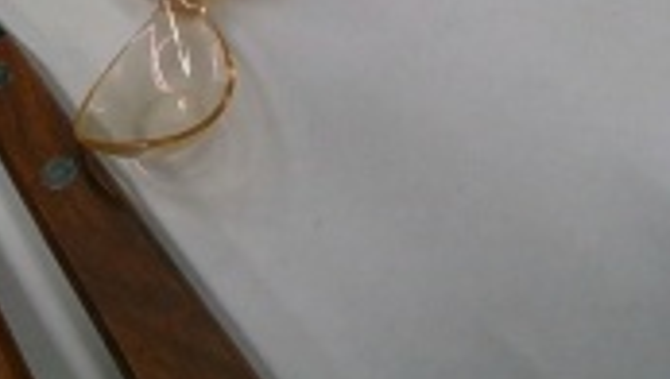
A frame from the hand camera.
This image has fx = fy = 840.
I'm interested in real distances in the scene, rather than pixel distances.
- Between the spot at pixel (x=443, y=25) and the spot at pixel (x=125, y=253), what's the distance? Use a full sentence.
- The direct distance between the spot at pixel (x=443, y=25) and the spot at pixel (x=125, y=253) works out to 75 mm.
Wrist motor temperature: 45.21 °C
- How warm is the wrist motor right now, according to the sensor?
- The wrist motor is at 45.21 °C.
- From where the camera sits, does the spot at pixel (x=125, y=253) lie nearer than the spot at pixel (x=443, y=25)?
- yes
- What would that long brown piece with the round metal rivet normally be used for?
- It looks like a handle, which is normally used for gripping a utensil or tool.
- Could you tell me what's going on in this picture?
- A long brown wooden piece with round metal rivets lies diagonally across the left side of a plain white surface. Beside it, near the top, is a shiny, see-through object with a teardrop shape and an amber rim. Most of the right side is empty, and the picture is a bit blurry.
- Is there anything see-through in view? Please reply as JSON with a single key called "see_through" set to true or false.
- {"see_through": true}
- What's the camera's distance to the point at (x=29, y=137)? Use a full sentence.
- From the lens, the point at (x=29, y=137) is about 142 mm away.
- Depth check: which is nearer the camera, the spot at pixel (x=242, y=75) or the spot at pixel (x=110, y=152)? Use a full sentence.
- Comparing how far the spot at pixel (x=242, y=75) and the spot at pixel (x=110, y=152) are from the camera, the nearer is the spot at pixel (x=110, y=152).
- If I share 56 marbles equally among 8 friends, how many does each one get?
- Each friend gets 7 marbles.
